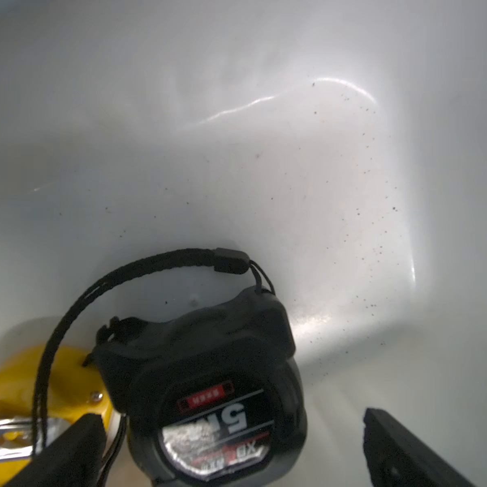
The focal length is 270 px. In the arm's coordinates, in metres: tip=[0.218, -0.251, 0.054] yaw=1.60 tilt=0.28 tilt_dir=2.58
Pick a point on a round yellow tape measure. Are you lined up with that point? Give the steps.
Round yellow tape measure: pixel (21, 392)
Going straight down, the gripper lands at: (232, 415)
Error right in the picture ≈ -0.078 m
Error up in the picture ≈ 0.002 m
Picture right, in the arm's axes = (cos(yaw), sin(yaw)) = (cos(1.60), sin(1.60)) = (-0.029, 1.000)
Picture up, in the arm's axes = (-sin(yaw), cos(yaw)) = (-1.000, -0.029)
Move = error right × picture right + error up × picture up = -0.078 × (-0.029, 1.000) + 0.002 × (-1.000, -0.029) = (0.000, -0.078) m
Target = tip + move = (0.218, -0.251) + (0.000, -0.078) = (0.218, -0.329) m
Distance to move = √(0.000² + (-0.078)²) = 0.078 m
Lined up (within 0.02 m)? 0.078 ≥ 0.02, so no
